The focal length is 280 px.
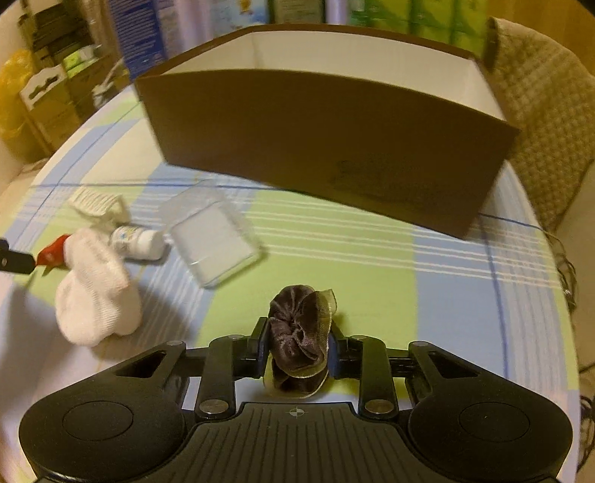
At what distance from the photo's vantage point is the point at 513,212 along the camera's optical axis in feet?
0.78

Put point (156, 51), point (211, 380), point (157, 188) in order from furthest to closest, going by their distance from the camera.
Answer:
1. point (156, 51)
2. point (157, 188)
3. point (211, 380)

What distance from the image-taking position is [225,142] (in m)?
0.25

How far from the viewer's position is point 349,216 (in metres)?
0.24

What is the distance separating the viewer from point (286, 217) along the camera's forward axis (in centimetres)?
24.5

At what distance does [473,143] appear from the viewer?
15.2 centimetres

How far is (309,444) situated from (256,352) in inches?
2.21

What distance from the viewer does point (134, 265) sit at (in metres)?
0.22

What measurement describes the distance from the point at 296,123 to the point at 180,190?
150mm

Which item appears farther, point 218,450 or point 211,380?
point 211,380

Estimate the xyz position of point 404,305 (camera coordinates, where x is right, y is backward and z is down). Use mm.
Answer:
(77, -186, 45)

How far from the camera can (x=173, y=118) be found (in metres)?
0.24

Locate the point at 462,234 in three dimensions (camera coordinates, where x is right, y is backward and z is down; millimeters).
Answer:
(143, -215, -8)

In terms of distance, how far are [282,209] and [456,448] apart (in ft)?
0.76

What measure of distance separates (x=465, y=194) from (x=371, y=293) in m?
0.11

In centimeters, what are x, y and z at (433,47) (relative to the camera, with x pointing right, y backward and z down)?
(18.2, -27.9, -26.5)

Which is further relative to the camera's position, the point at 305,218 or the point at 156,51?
the point at 156,51

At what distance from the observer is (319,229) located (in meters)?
0.23

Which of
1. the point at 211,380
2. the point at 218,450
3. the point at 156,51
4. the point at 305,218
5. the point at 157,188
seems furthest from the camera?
the point at 156,51

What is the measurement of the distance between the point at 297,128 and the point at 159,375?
192mm

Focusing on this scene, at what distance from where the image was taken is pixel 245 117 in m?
0.21

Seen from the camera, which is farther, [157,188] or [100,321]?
[157,188]

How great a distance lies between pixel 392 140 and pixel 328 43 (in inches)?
10.67
